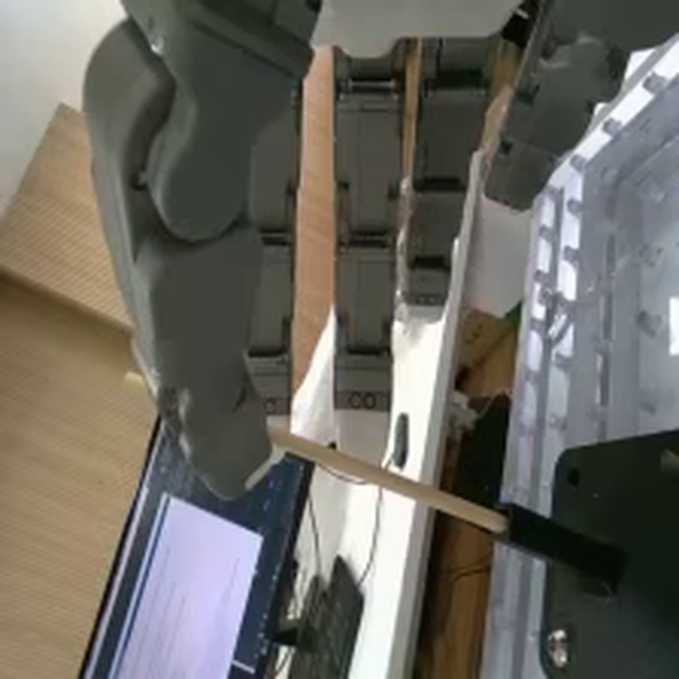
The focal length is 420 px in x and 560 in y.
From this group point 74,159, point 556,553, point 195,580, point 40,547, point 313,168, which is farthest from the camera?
point 313,168

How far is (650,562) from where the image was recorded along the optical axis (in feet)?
0.434

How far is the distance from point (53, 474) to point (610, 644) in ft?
9.062

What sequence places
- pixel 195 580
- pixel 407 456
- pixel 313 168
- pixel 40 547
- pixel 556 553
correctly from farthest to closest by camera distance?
pixel 313 168, pixel 40 547, pixel 195 580, pixel 407 456, pixel 556 553

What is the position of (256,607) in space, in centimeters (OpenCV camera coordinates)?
(-16.7, 38.7, 78.4)

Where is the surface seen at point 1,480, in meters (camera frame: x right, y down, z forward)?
(-1.838, 0.578, 2.213)

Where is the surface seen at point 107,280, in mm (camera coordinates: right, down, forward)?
(-1338, -245, 2337)

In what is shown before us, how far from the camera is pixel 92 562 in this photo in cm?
222.8

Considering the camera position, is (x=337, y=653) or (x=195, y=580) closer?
(x=337, y=653)

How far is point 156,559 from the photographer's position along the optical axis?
31.31 inches

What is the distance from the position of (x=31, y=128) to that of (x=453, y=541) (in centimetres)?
277.8

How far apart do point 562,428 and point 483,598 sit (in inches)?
57.29

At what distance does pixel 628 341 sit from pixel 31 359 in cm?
287.5

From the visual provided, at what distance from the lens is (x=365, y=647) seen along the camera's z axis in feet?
1.785

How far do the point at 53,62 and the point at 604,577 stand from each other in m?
3.103

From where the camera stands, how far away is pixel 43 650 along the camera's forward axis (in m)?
2.113

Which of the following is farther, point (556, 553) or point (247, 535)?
point (247, 535)

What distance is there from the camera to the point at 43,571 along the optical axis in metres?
2.176

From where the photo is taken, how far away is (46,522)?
7.283 ft

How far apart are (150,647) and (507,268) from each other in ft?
2.683

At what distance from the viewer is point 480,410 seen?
96.4 cm

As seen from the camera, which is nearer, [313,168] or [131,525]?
[131,525]

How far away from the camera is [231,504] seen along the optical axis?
817mm
